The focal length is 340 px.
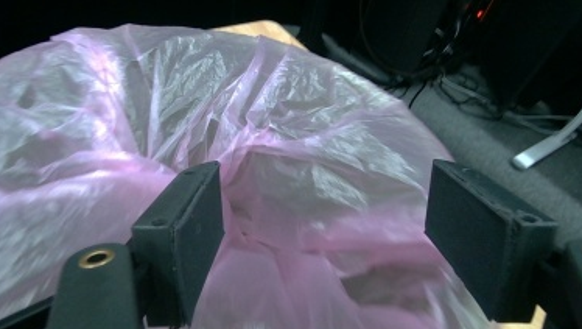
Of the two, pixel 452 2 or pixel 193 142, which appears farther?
pixel 452 2

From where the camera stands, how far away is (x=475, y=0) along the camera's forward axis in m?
1.631

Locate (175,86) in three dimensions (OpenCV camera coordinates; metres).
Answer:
(-0.058, -0.039, 0.168)

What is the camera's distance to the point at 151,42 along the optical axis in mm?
171

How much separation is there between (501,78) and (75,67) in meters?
1.768

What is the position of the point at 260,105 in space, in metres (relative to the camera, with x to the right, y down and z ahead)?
(-0.015, -0.029, 0.166)

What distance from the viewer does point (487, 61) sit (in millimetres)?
1669

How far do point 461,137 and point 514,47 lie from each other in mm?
453

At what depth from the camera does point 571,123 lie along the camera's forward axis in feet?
4.906

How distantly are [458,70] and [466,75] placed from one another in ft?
0.165

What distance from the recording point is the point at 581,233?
1266mm

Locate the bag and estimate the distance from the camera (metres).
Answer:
(224, 128), 0.160 metres

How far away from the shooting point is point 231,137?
159 millimetres

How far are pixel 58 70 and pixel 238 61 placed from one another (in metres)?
0.085

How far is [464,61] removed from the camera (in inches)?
74.08

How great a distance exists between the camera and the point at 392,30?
5.028 ft

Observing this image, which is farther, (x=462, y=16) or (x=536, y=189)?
(x=462, y=16)
